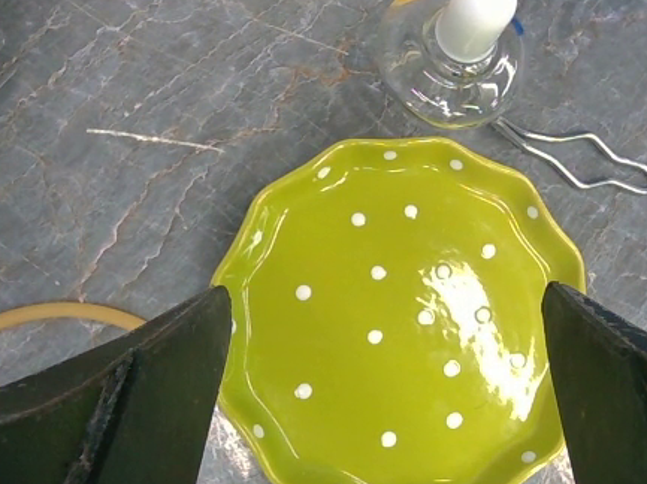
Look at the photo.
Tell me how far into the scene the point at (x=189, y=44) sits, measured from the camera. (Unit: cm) approx. 32.6 centimeters
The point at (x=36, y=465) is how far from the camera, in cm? approx. 7.3 centimeters
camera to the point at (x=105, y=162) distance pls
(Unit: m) approx. 0.315 meters
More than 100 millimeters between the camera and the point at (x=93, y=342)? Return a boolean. true
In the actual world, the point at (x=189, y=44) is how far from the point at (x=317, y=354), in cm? approx. 18.1 centimeters
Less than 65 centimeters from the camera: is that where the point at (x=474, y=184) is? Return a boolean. true
